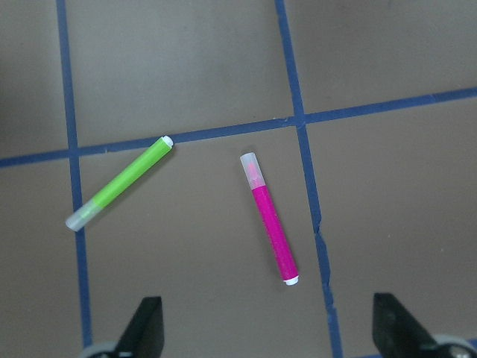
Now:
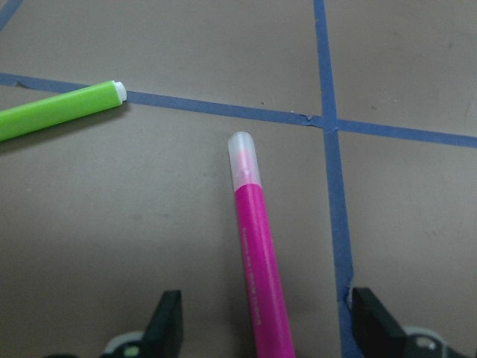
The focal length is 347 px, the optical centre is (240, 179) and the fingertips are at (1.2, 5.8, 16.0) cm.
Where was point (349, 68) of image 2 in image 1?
[308, 63]
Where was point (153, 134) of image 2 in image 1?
[196, 163]
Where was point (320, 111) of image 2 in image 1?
[292, 111]
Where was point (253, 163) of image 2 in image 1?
[258, 171]
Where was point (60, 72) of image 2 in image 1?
[127, 133]
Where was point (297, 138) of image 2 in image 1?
[281, 139]
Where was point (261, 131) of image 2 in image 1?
[258, 140]
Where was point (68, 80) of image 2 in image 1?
[134, 137]
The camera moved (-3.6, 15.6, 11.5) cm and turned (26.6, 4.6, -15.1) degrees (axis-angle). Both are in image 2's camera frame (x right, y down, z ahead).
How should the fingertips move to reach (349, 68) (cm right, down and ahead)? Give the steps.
Same point in image 1: (308, 63)
Lens distortion: small
Corrected for the turn = (308, 63) rotated by (-26.6, -4.6, 15.1) degrees = (283, 244)
Disparity in y = 244 - 68 = 176 px
Pixels from centre = 244 - 179 = 65 px
Depth = (focal length * move down - pixels from centre * move ahead) / disparity = (347 * 15.6 - 65 * 11.5) / 176 = (5413.2 - 747.5) / 176 = 4665.7 / 176 = 26.5 cm
Right of the camera = (x - centre x) * depth / focal length = (349 - 240) * 26.5 / 347 = 8.3 cm
Down from the camera = (y - centre y) * depth / focal length = (68 - 179) * 26.5 / 347 = -8.5 cm
From the fingertips = (right, down, depth) - fingertips = (8.3, -8.5, 26.5) - (1.2, 5.8, 16.0) = (7.1, -14.3, 10.5) cm
Between the fingers? no
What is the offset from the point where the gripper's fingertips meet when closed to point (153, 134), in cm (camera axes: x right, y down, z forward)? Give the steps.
Same point in image 1: (196, 163)
Lens distortion: small
Corrected for the turn = (196, 163) rotated by (-26.6, -4.6, 15.1) degrees = (146, 315)
Disparity in y = 315 - 134 = 181 px
Pixels from centre = 315 - 179 = 136 px
Depth = (focal length * move down - pixels from centre * move ahead) / disparity = (347 * 15.6 - 136 * 11.5) / 181 = (5413.2 - 1564) / 181 = 3849.2 / 181 = 21.3 cm
Right of the camera = (x - centre x) * depth / focal length = (153 - 240) * 21.3 / 347 = -5.3 cm
Down from the camera = (y - centre y) * depth / focal length = (134 - 179) * 21.3 / 347 = -2.8 cm
From the fingertips = (right, down, depth) - fingertips = (-5.3, -2.8, 21.3) - (1.2, 5.8, 16.0) = (-6.5, -8.6, 5.3) cm
Between the fingers? no
